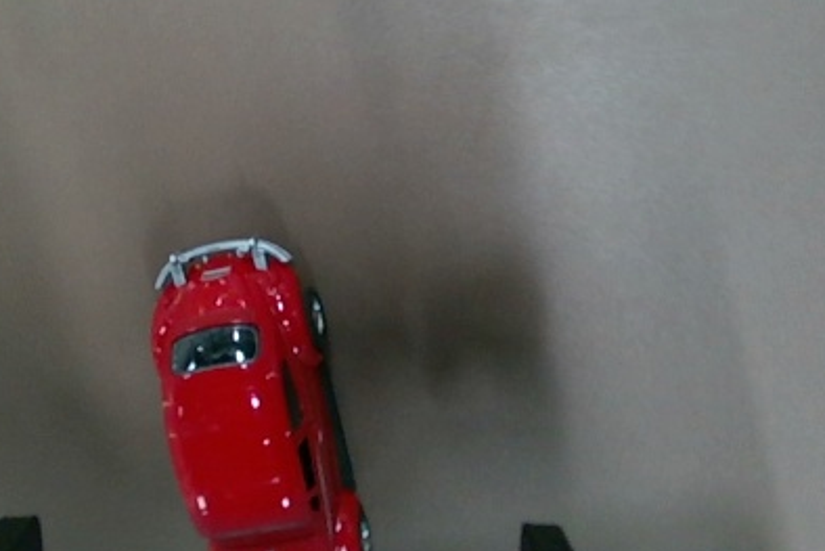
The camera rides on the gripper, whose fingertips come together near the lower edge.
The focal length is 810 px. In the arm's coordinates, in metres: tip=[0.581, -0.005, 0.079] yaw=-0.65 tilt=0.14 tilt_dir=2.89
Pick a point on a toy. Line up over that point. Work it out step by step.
Toy: pixel (260, 455)
Going straight down, the gripper lands at: (323, 444)
Error right in the picture ≈ -0.013 m
Error up in the picture ≈ 0.003 m
Picture right, in the arm's axes = (cos(yaw), sin(yaw)) = (cos(-0.65), sin(-0.65)) = (0.796, -0.605)
Picture up, in the arm's axes = (-sin(yaw), cos(yaw)) = (0.605, 0.796)
Move = error right · picture right + error up · picture up = -0.013 · (0.796, -0.605) + 0.003 · (0.605, 0.796) = (-0.009, 0.010) m
Goal = tip + move = (0.581, -0.005) + (-0.009, 0.010) = (0.572, 0.005) m
Length of the move = √((-0.009)² + 0.010²) = 0.013 m
Already lined up (within 0.02 m)? 0.013 < 0.02, so yes
